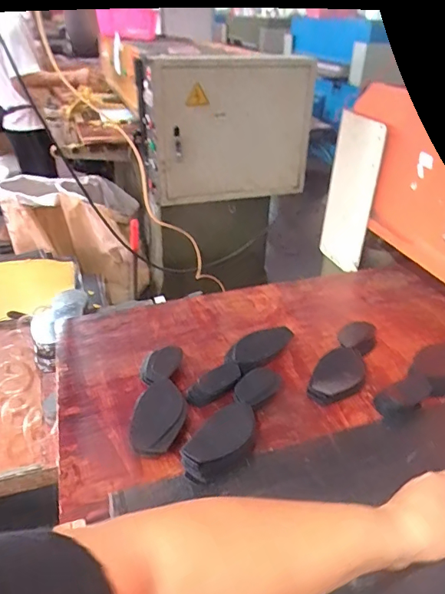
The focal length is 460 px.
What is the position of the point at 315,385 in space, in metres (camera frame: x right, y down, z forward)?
(0.131, 0.125, 0.654)

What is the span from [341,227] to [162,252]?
3.796ft

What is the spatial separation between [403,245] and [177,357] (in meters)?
0.513

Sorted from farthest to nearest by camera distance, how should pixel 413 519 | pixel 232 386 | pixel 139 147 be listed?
1. pixel 139 147
2. pixel 232 386
3. pixel 413 519

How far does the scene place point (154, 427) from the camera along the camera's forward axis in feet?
1.976

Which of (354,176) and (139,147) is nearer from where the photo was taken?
(354,176)

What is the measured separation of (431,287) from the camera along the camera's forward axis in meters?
0.937

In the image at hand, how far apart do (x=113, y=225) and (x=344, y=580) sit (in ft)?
7.032

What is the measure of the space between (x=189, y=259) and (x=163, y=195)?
288mm

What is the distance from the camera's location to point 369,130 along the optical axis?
0.946 metres

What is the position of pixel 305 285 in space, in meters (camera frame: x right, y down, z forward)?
(0.167, -0.022, 0.928)

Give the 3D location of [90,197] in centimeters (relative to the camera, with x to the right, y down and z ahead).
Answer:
(-67.1, -50.7, 236.6)

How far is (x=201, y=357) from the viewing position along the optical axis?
29.55 inches

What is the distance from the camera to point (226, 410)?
2.054ft

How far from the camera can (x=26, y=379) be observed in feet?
3.291

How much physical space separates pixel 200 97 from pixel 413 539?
151.4 cm

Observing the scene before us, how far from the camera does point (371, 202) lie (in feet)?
3.226

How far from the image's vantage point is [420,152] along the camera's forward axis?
835mm

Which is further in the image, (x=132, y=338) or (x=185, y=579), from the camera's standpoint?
(x=132, y=338)

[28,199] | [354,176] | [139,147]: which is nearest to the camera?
[354,176]

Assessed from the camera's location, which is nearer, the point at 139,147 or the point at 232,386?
the point at 232,386

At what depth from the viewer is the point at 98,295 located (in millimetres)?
2247

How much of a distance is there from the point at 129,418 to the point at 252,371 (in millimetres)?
188
